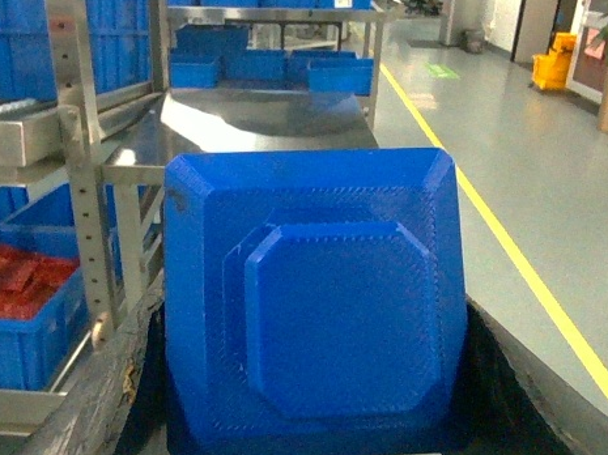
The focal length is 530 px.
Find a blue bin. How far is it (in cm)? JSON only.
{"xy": [283, 238], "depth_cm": 6.8}
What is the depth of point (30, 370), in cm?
101.3
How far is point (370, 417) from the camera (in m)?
0.07
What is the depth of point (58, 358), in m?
1.10
